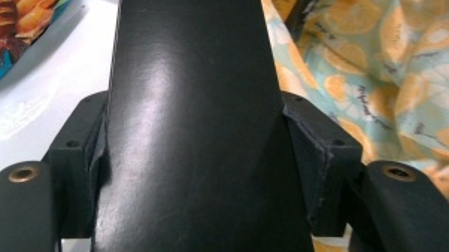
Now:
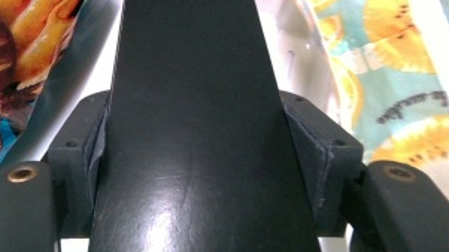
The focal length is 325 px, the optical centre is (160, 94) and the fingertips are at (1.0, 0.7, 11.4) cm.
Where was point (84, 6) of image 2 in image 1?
[59, 7]
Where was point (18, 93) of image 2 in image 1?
[16, 39]
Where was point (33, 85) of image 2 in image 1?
[24, 37]
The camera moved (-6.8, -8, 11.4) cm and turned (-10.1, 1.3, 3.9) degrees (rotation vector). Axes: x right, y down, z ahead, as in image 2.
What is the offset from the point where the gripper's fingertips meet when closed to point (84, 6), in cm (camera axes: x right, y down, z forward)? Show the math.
In image 1: (59, 7)
Lens distortion: small
Without the rotation = (59, 7) rotated by (10.1, -1.3, -3.9) degrees = (36, -51)
Parallax in y = -51 − 6 = -57 px
Pixels from centre = -51 − 94 = -145 px
Depth = (focal length × move down − pixels from centre × move ahead) ÷ parallax = (325 × (-8) − (-145) × 11.4) ÷ (-57) = (-2600 − (-1653)) ÷ (-57) = -947 ÷ (-57) = 16.6 cm
Right of the camera = (x − centre x) × depth ÷ focal length = (84 − 160) × 16.6 ÷ 325 = -3.9 cm
Down from the camera = (y − centre y) × depth ÷ focal length = (6 − 94) × 16.6 ÷ 325 = -4.5 cm
Offset = (right, down, depth) − fingertips = (-3.9, -4.5, 16.6) − (1.0, 0.7, 11.4) = (-4.9, -5.2, 5.2) cm
Between the fingers? no
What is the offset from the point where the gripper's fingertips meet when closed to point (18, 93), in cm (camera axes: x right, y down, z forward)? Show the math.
In image 1: (16, 39)
Lens distortion: small
Without the rotation = (16, 39) rotated by (10.1, -1.3, -3.9) degrees = (-5, -12)
Parallax in y = -12 − 93 = -105 px
Pixels from centre = -12 − 94 = -106 px
Depth = (focal length × move down − pixels from centre × move ahead) ÷ parallax = (325 × (-8) − (-106) × 11.4) ÷ (-105) = (-2600 − (-1208.4)) ÷ (-105) = -1391.6 ÷ (-105) = 13.3 cm
Right of the camera = (x − centre x) × depth ÷ focal length = (18 − 160) × 13.3 ÷ 325 = -5.8 cm
Down from the camera = (y − centre y) × depth ÷ focal length = (93 − 94) × 13.3 ÷ 325 = 0.0 cm
Offset = (right, down, depth) − fingertips = (-5.8, 0.0, 13.3) − (1.0, 0.7, 11.4) = (-6.8, -0.7, 1.9) cm
Between the fingers? no
